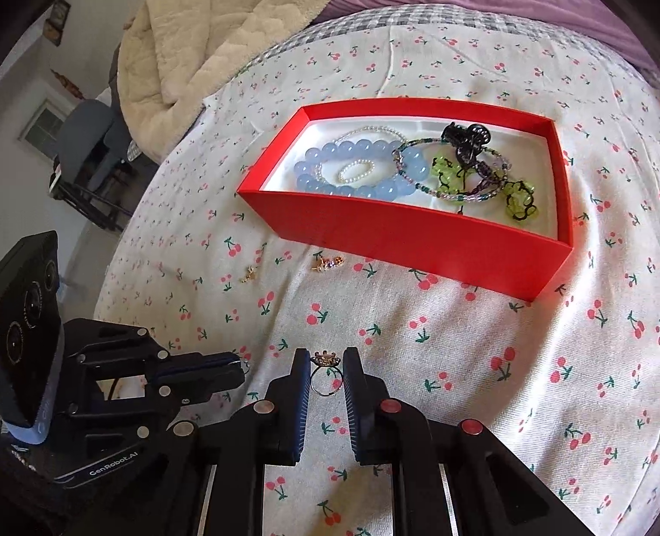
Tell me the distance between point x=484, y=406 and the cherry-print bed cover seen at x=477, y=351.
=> 29 millimetres
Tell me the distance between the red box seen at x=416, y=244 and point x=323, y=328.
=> 75 millimetres
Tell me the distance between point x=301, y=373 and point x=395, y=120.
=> 161 millimetres
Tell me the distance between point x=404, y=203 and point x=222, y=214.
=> 177 millimetres
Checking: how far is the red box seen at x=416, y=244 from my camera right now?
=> 124 millimetres
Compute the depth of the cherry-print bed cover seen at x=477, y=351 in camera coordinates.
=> 114 millimetres
